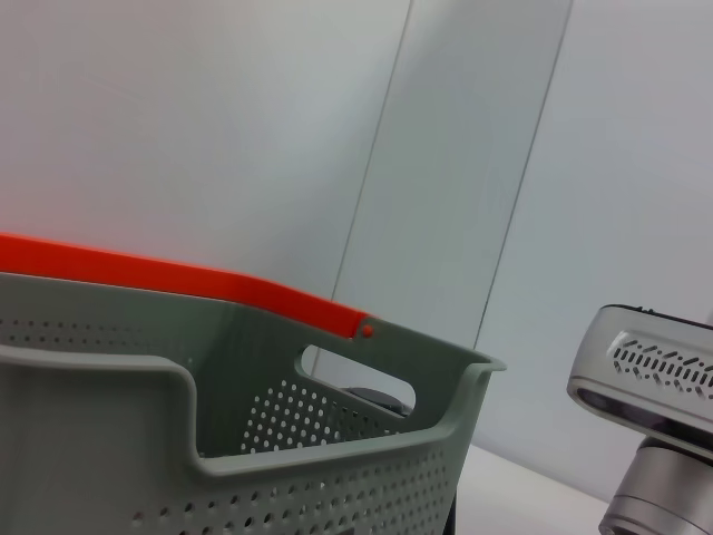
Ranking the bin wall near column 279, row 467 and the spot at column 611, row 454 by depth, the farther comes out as the spot at column 611, row 454.
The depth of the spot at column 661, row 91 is 883 millimeters.
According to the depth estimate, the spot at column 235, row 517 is 252 millimeters from the camera.
